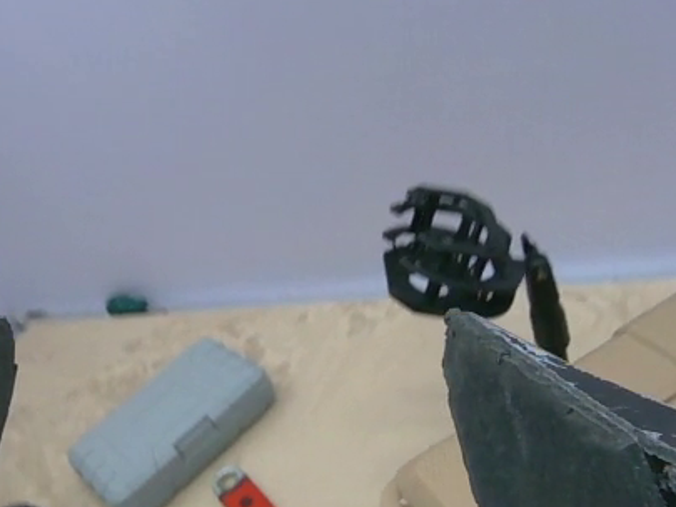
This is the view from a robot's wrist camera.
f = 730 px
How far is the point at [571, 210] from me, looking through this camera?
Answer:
Measured from the camera, the point at [571, 210] is 76.0 centimetres away.
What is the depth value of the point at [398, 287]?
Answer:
Looking through the camera, the point at [398, 287] is about 50.7 centimetres away.
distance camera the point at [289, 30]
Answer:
The distance from the camera to the point at [289, 30] is 69.9 centimetres.
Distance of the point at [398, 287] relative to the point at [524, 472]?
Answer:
The point at [398, 287] lies at a distance from the point at [524, 472] of about 39.8 centimetres.
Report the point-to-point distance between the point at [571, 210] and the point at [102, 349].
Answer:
Going straight from the point at [571, 210] to the point at [102, 349] covers 58.1 centimetres.
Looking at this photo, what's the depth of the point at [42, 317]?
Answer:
The point at [42, 317] sits 103.2 centimetres from the camera.
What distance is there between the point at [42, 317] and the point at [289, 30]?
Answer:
The point at [42, 317] and the point at [289, 30] sit about 60.2 centimetres from each other.
